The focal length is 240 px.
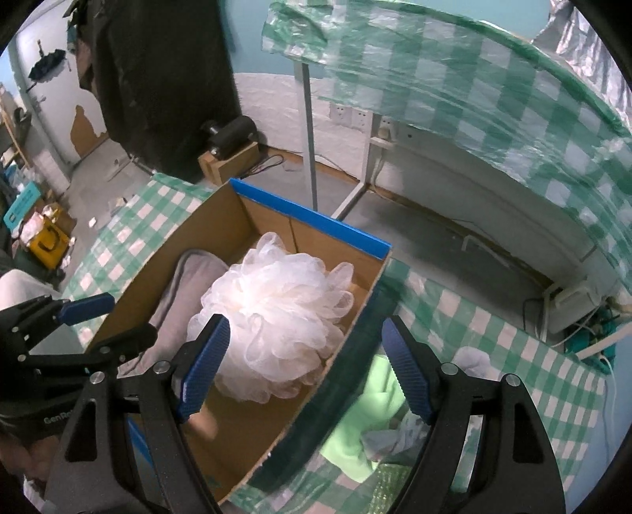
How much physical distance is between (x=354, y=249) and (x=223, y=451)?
28.6 centimetres

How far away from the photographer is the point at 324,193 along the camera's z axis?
92.4cm

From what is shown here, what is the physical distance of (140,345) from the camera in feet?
0.408

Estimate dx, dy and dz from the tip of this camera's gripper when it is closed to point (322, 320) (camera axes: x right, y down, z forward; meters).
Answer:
(0.012, 0.017, 0.067)

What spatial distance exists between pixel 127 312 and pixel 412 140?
32.05 inches

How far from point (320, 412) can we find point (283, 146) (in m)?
1.061

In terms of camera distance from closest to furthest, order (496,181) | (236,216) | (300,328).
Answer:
(300,328) < (236,216) < (496,181)

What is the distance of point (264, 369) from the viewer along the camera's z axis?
18.0 centimetres

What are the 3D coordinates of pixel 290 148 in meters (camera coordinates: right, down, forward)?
(-0.072, -0.485, 1.022)

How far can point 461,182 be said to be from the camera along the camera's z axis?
643 mm

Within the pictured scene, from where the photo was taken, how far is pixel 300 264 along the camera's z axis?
0.648 feet

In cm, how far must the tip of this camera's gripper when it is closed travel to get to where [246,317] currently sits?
6.2

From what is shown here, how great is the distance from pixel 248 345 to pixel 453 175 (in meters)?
0.771

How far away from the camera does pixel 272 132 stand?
0.999 m

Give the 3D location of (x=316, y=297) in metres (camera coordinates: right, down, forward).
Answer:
(0.009, 0.035, 0.205)

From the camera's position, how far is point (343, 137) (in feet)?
2.690

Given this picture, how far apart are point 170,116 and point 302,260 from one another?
0.923 metres

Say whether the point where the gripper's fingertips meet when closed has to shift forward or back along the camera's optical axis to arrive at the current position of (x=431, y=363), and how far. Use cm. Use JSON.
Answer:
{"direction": "back", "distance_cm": 5.5}

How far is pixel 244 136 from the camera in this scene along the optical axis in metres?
0.940

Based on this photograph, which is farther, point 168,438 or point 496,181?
point 496,181

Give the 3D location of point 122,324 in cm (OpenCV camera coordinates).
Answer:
(-22.2, 8.2, 22.5)

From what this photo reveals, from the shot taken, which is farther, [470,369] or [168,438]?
[470,369]

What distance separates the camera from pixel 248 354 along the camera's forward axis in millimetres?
170

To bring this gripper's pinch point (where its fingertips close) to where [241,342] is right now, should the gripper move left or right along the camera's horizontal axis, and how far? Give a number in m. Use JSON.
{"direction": "left", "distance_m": 0.050}

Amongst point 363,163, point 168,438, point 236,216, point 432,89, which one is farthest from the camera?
point 363,163

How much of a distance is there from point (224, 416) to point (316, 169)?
967mm

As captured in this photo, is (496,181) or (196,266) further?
(496,181)
